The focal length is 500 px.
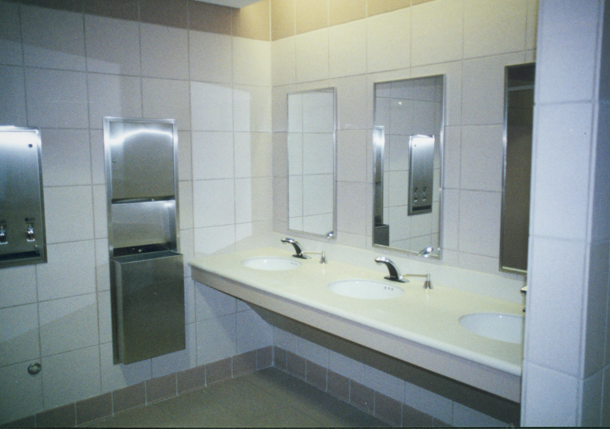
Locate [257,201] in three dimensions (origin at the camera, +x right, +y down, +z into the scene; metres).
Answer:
(-0.36, -0.10, 3.84)

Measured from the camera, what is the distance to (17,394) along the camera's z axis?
9.49 feet

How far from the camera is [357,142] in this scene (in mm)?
3184

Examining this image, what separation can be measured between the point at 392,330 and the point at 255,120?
2.15m

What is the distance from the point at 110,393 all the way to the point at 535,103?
2.98 m

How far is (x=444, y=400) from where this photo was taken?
2796 millimetres

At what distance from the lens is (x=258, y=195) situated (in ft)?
12.6

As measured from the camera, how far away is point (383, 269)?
310cm

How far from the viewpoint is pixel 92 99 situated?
302 cm

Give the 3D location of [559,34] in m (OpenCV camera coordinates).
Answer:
(0.74, -0.52, 1.46)

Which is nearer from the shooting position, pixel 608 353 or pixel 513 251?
pixel 608 353

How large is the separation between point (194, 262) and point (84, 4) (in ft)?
5.66

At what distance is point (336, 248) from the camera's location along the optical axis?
3.41 metres

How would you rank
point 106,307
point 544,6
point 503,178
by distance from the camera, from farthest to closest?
1. point 106,307
2. point 503,178
3. point 544,6

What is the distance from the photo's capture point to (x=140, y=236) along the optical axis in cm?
329

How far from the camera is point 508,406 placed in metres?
2.26

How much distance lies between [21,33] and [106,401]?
2252mm

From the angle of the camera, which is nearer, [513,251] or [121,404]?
[513,251]

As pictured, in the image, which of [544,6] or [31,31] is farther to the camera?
[31,31]

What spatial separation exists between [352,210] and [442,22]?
1.24 metres

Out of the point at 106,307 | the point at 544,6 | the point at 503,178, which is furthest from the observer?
the point at 106,307

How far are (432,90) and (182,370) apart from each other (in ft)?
8.18

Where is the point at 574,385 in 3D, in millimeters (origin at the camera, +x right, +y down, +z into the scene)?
(803, 509, 1499)
